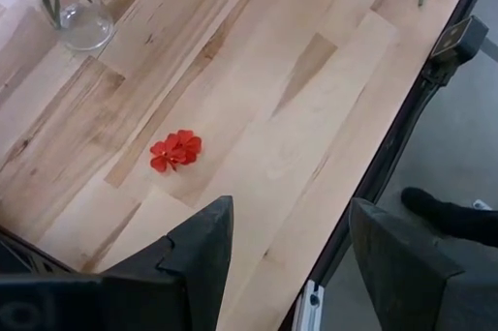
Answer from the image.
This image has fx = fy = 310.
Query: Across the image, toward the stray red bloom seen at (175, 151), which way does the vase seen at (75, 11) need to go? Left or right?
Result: right
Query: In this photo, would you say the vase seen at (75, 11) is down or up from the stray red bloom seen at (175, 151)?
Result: up
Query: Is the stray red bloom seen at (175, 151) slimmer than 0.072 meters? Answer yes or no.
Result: yes
